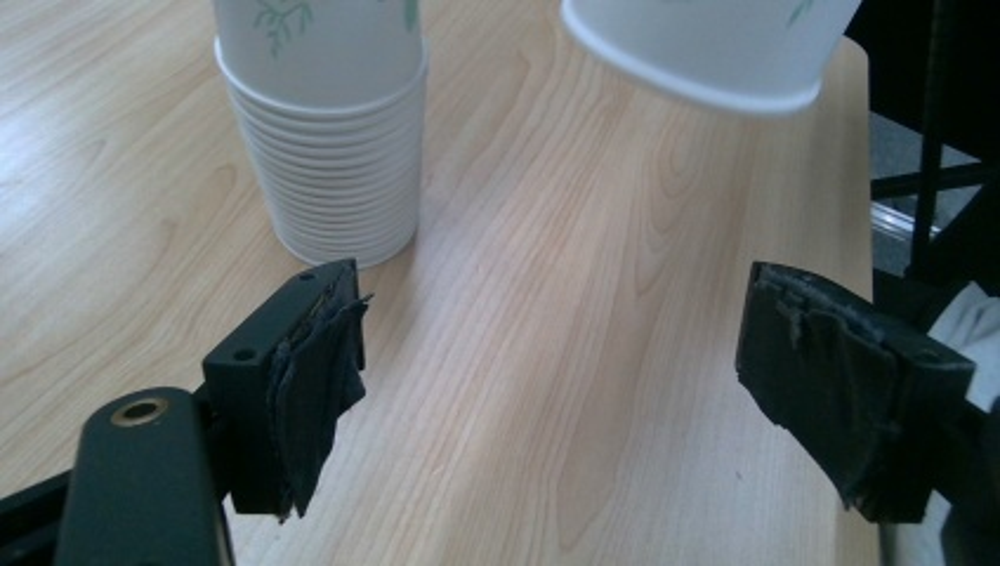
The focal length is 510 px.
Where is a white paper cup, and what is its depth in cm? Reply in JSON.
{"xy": [321, 53], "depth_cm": 15.4}
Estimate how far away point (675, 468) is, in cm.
22.0
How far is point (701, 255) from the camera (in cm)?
28.6
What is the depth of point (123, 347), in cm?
20.9
